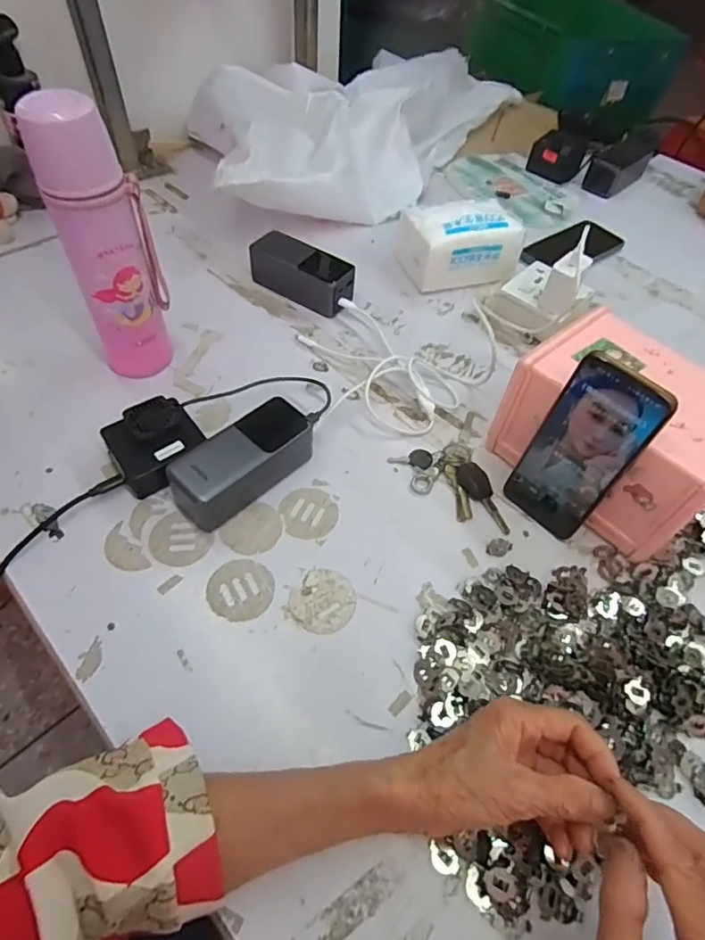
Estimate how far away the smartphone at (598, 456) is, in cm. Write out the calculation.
Opposite edges: (638, 374), (527, 515)
Real size across the line of sight ≈ 15.2 cm
Apparent size = √((638 − 527)² + (515 − 374)²) = 179 px
Focal length ≈ 520 px
Distance from the camera = focal length × real size / apparent size = 520 × 15.2 / 179 = 44.2 cm
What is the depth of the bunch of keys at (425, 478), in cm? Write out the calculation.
Opposite edges: (421, 449), (505, 535)
Real size across the line of sight ≈ 11.7 cm
Apparent size = √((505 − 421)² + (535 − 449)²) = 120 px
Distance from the camera = focal length × real size / apparent size = 520 × 11.7 / 120 = 50.7 cm
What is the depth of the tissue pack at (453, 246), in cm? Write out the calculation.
Opposite edges: (396, 245), (523, 244)
Real size across the line of sight ≈ 16.9 cm
Apparent size = √((523 − 396)² + (245 − 244)²) = 127 px
Distance from the camera = focal length × real size / apparent size = 520 × 16.9 / 127 = 69.2 cm
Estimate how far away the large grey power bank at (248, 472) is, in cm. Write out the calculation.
Opposite edges: (179, 509), (307, 416)
Real size across the line of sight ≈ 14.6 cm
Apparent size = √((307 − 179)² + (509 − 416)²) = 158 px
Distance from the camera = focal length × real size / apparent size = 520 × 14.6 / 158 = 48.1 cm
